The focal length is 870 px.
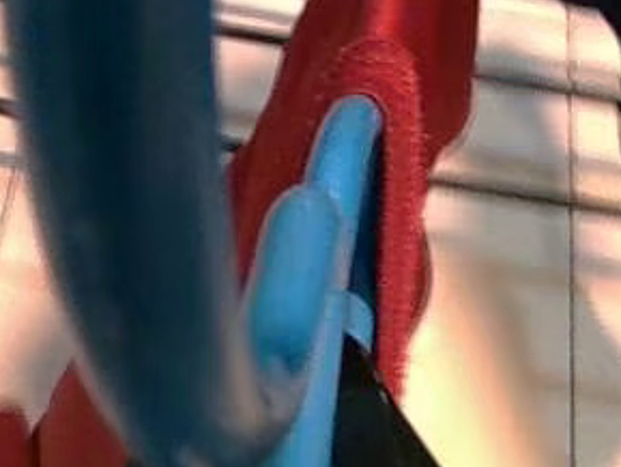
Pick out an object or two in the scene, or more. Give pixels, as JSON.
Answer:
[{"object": "blue hanger", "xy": [142, 104]}]

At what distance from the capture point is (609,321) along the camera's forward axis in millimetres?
889

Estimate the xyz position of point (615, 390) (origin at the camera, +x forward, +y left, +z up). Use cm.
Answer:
(86.6, -28.4, -14.8)

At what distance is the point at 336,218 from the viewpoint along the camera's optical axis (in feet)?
0.285

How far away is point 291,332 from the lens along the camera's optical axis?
0.242 feet

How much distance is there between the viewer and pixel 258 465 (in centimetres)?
6.7

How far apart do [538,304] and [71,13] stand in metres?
0.865

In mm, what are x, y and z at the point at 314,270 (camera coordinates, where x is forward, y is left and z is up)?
(80, 0, -3)

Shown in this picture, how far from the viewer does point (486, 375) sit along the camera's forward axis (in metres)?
0.842

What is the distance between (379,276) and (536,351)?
784mm

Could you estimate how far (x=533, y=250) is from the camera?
0.897 metres

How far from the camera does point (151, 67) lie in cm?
5.0

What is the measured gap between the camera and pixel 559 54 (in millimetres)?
983
